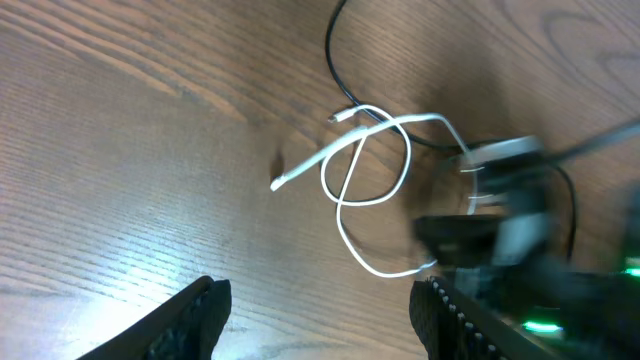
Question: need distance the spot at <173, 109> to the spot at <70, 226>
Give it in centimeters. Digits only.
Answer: 12.4

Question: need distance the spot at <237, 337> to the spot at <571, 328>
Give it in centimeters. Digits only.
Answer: 25.8

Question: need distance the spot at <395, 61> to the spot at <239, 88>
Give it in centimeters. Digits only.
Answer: 16.2

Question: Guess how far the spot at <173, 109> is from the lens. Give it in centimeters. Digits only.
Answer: 27.5

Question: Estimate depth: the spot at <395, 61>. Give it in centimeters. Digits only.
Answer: 33.5

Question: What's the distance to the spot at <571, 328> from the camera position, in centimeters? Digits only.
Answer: 18.3

